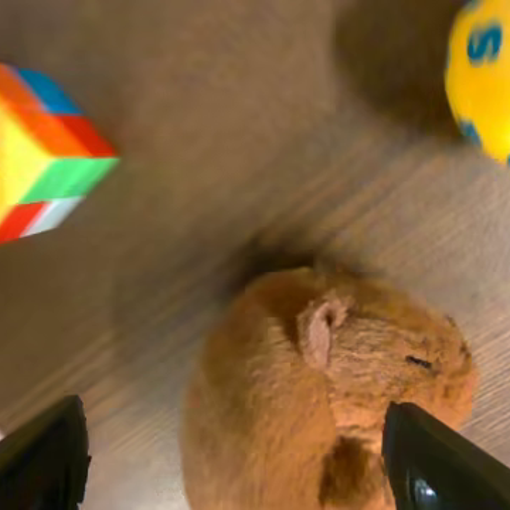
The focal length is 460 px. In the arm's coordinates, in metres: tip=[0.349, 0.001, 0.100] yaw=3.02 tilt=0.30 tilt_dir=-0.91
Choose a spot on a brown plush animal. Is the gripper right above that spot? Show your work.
Brown plush animal: at (325, 347)
Spot straight below the gripper: (274, 334)
Error right in the image: about 0.015 m
Error up in the image: about -0.002 m
Image right, in the arm's axes = (cos(yaw), sin(yaw)) = (cos(3.02), sin(3.02)) = (-0.993, 0.121)
Image up, in the arm's axes = (-sin(yaw), cos(yaw)) = (-0.121, -0.993)
Move = error right * image right + error up * image up = 0.015 * (-0.993, 0.121) + (-0.002) * (-0.121, -0.993) = (-0.015, 0.004) m
New position = tip + move = (0.349, 0.001) + (-0.015, 0.004) = (0.334, 0.005) m
Length of the move = sqrt((-0.015)^2 + 0.004^2) = 0.016 m
Lined up (within 0.02 m)? 0.016 < 0.02, so yes
